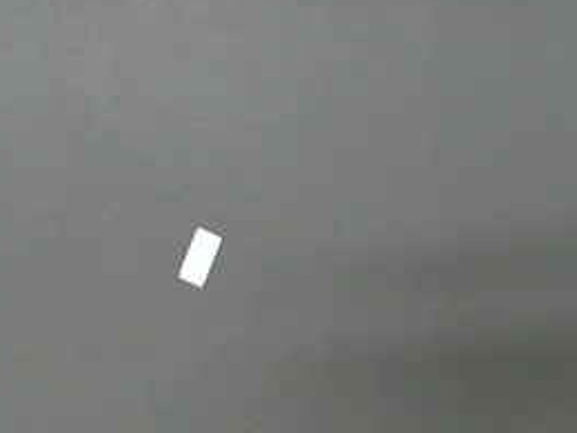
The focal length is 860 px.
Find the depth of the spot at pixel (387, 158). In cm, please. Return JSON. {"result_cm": 56.4}
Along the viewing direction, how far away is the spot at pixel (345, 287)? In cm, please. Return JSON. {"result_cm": 57.9}
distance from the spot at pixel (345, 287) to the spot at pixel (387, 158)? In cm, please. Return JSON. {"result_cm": 9.0}
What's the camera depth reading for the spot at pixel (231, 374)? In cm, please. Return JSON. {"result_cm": 59.1}
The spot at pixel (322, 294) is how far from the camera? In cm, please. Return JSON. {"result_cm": 58.0}
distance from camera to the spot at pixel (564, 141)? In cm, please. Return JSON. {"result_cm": 56.0}
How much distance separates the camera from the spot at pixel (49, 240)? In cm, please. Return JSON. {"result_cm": 57.7}
